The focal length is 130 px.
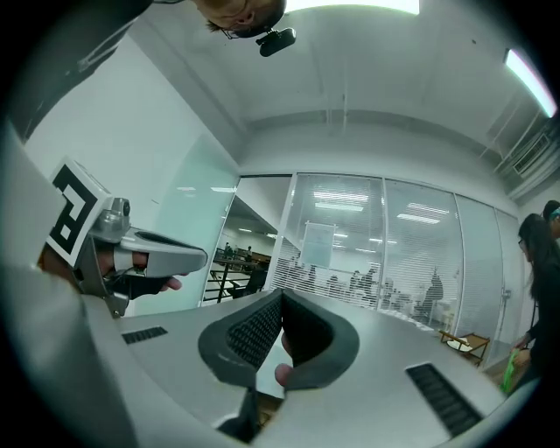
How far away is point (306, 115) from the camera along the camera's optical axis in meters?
1.823

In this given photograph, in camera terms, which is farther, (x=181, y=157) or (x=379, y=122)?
(x=379, y=122)

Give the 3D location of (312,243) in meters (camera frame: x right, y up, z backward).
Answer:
(0.307, -0.194, -1.324)

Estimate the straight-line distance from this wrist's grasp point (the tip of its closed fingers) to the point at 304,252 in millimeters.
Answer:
1256

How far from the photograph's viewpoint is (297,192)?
1565mm

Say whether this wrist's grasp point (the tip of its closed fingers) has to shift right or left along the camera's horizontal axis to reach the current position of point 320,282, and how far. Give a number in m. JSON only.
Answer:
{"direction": "right", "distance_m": 0.367}

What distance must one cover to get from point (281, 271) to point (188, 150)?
1674 millimetres

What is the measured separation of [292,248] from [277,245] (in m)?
0.165

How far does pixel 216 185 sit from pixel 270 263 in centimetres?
123.1

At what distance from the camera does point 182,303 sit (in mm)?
1272

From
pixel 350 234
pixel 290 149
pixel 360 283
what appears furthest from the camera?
pixel 290 149

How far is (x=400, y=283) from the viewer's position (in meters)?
0.905

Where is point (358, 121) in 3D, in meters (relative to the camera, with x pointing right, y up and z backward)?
(1.235, 1.697, -1.659)

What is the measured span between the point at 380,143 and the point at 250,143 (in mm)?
2113

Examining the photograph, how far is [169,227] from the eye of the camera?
113.5 centimetres

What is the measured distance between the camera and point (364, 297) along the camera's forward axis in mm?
990

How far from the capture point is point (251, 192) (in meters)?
2.478

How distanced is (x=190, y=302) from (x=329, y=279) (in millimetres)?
1734

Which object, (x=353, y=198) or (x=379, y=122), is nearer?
(x=353, y=198)

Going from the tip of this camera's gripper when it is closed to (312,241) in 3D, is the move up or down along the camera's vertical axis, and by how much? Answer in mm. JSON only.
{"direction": "down", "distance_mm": 115}

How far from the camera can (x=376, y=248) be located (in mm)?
1095

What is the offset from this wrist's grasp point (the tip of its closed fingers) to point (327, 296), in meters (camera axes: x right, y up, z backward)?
(0.424, -0.611, -1.001)

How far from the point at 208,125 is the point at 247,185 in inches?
46.01

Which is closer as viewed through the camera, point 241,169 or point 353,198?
point 353,198

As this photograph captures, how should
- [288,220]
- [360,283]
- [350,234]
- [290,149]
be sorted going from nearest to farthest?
1. [360,283]
2. [350,234]
3. [288,220]
4. [290,149]

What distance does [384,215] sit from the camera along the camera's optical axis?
115.1 cm

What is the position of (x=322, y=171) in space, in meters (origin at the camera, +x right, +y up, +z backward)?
(0.485, 0.647, -1.518)
